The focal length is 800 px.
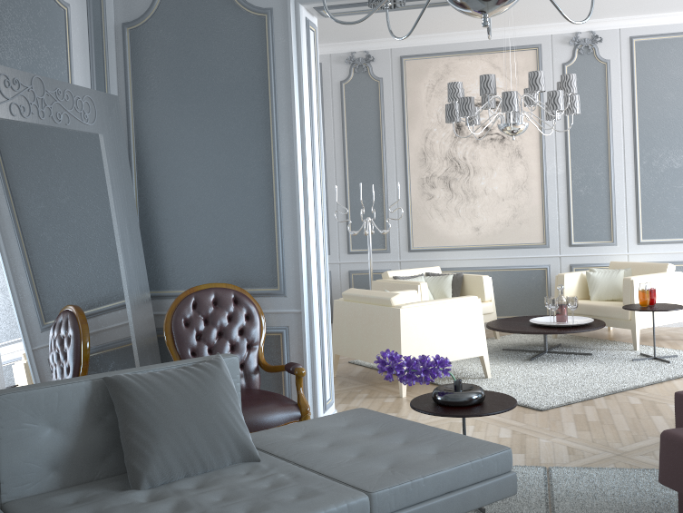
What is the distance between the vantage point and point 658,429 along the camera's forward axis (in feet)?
13.1

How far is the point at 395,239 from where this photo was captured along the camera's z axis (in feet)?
25.0

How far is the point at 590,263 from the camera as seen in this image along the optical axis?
7222 millimetres

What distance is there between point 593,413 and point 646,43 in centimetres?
401

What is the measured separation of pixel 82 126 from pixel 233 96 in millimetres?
764

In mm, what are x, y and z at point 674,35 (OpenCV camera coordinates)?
(2909, -1926, 6916)

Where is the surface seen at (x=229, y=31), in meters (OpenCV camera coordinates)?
(-0.57, -1.14, 4.05)

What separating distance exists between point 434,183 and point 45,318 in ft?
15.7

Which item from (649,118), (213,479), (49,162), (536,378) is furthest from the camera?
(649,118)

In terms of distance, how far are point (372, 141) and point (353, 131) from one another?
210 millimetres

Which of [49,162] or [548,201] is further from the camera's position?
[548,201]

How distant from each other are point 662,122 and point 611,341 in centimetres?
205

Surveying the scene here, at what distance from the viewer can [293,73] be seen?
398cm

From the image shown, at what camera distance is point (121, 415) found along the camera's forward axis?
95.9 inches

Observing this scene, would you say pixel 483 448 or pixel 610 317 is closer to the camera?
pixel 483 448

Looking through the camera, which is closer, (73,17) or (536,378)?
(73,17)

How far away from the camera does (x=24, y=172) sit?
3276mm

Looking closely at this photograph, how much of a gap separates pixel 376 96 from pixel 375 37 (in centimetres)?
55

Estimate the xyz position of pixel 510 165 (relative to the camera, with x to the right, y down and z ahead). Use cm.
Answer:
(155, -83, 732)

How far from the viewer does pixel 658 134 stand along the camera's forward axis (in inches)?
276

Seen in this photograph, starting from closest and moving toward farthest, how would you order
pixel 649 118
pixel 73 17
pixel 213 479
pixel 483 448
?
pixel 213 479
pixel 483 448
pixel 73 17
pixel 649 118

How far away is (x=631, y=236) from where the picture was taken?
7.12m

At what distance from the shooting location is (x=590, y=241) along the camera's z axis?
7.20 meters
